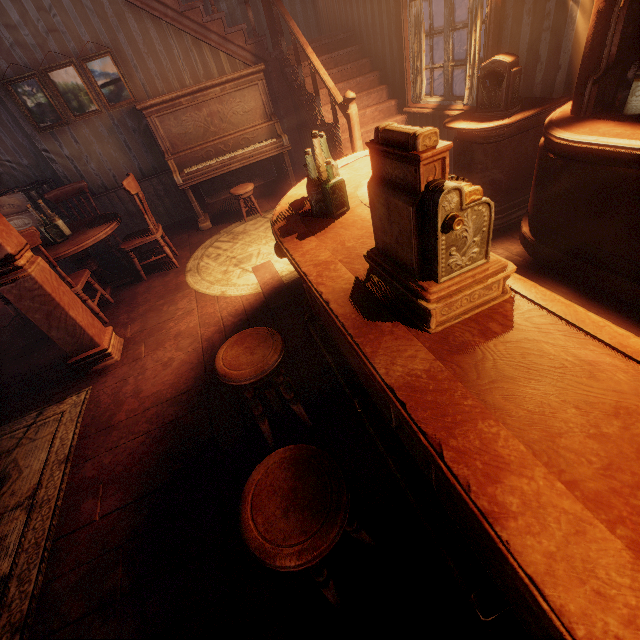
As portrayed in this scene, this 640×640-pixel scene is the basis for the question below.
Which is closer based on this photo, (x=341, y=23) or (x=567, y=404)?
(x=567, y=404)

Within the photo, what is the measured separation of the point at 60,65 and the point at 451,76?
17.6ft

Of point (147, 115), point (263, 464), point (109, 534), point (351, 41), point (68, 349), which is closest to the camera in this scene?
point (263, 464)

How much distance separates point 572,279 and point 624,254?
15.4 inches

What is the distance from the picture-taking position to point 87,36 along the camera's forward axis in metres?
4.50

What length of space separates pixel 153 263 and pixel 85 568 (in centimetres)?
400

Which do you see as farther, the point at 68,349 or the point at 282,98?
the point at 282,98

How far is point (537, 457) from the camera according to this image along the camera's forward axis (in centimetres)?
79

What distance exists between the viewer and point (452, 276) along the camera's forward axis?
1121mm

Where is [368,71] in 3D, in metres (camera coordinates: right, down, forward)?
(0.80, -4.10, 5.27)

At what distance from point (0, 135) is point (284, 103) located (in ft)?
16.5

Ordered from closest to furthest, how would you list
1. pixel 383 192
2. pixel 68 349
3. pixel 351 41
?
pixel 383 192 < pixel 68 349 < pixel 351 41

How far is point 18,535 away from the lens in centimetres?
200

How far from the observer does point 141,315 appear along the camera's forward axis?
3.77 metres

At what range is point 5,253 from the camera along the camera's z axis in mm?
2426

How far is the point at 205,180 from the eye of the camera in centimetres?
509

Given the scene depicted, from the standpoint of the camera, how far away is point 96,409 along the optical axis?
2.74 m

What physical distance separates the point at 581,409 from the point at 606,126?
2.42 metres

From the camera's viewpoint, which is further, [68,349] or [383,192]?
[68,349]

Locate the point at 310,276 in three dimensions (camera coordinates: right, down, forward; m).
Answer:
(-0.05, -0.22, 1.64)

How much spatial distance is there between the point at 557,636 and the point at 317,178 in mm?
2135

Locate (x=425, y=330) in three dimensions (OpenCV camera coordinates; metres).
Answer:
(0.39, 0.04, 1.17)

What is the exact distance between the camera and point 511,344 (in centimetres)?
105
